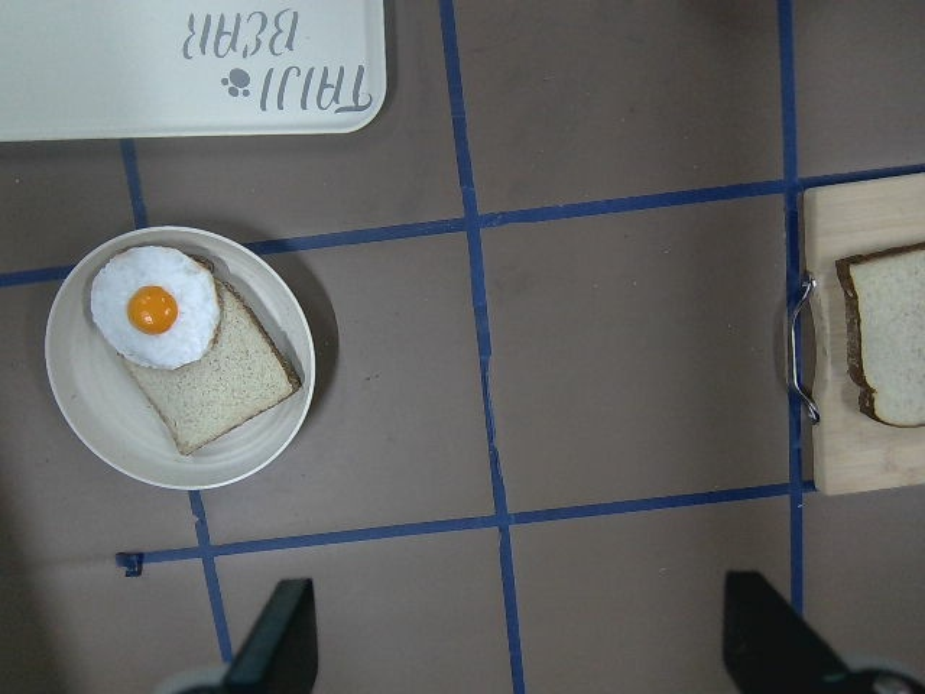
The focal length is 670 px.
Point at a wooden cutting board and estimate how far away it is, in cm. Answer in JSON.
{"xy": [862, 454], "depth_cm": 51.8}
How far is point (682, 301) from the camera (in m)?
0.511
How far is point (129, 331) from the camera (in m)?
0.488
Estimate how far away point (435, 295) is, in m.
0.511
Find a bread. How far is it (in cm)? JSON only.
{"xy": [882, 282], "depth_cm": 48.0}
